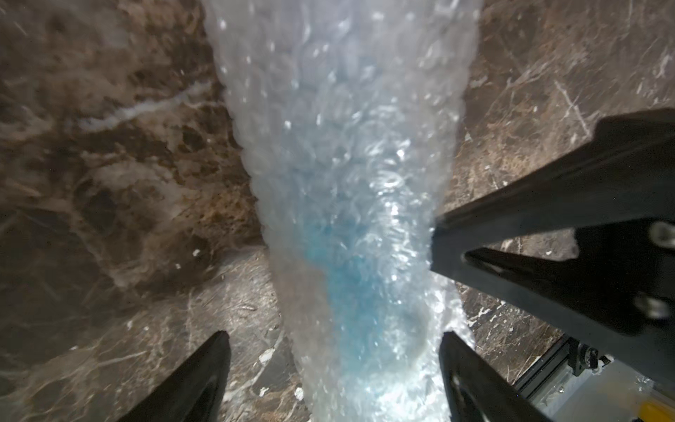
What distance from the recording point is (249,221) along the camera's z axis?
11.6cm

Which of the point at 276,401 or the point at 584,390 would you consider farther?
the point at 584,390

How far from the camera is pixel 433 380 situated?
4.22 inches

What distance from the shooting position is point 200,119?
9.9cm

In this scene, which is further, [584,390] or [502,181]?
[584,390]

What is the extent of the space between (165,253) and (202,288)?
2.3cm

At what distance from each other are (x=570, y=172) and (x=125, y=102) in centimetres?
15.8

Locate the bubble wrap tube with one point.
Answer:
(347, 164)

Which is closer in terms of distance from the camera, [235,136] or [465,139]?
[235,136]

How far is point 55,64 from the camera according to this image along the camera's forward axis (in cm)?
7.9

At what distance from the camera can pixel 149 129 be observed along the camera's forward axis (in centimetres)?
9.3

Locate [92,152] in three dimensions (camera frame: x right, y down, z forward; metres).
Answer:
(-0.090, -0.021, 0.088)

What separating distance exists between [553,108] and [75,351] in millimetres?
330

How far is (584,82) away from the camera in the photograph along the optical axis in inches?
7.90

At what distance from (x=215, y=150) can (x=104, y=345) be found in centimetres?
9.3

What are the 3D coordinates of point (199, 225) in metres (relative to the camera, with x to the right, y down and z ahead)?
(-0.061, 0.006, 0.107)

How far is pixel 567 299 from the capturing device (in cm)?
8.3

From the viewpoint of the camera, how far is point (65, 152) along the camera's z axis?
0.09m
